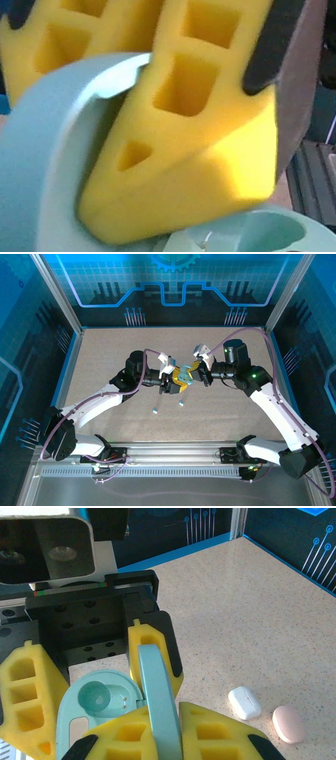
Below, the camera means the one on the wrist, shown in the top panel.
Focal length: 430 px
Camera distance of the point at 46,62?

0.087 m

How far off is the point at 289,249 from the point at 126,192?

0.032 m

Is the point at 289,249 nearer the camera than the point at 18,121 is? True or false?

false

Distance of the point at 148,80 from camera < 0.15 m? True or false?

true

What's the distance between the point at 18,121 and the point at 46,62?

0.035 m

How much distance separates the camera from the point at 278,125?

0.073 m

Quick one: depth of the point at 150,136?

0.070 m

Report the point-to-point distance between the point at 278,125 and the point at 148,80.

0.024 m

